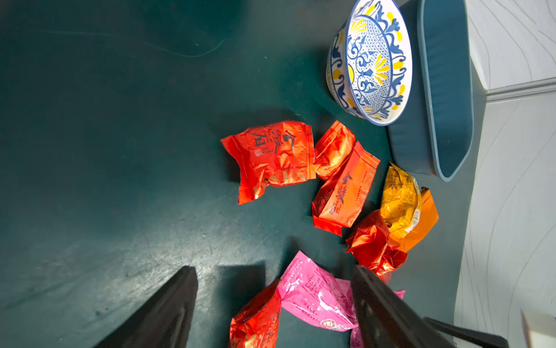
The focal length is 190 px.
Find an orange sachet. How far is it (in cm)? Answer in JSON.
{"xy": [273, 151], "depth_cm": 16.3}
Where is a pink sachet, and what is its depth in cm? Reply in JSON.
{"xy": [317, 297], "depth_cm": 20.1}
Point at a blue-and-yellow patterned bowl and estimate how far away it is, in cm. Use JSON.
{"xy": [369, 68], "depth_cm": 24.4}
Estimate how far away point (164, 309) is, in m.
0.070
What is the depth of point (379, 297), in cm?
7.2
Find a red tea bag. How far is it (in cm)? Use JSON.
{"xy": [253, 326], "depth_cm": 15.2}
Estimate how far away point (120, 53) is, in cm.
12.8
